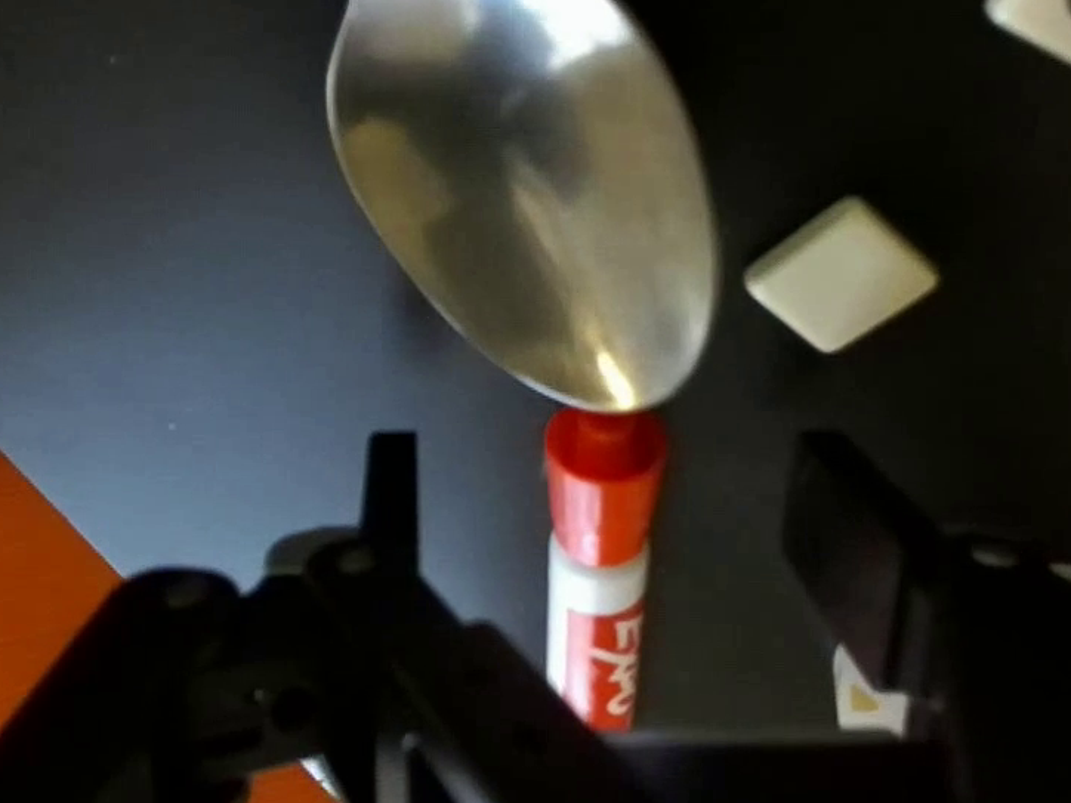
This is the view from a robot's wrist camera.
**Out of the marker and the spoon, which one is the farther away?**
The marker sits farther back.

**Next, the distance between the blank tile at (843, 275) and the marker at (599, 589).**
Approximately 67 millimeters.

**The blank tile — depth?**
149 millimeters.

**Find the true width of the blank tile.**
Around 19 millimeters across.

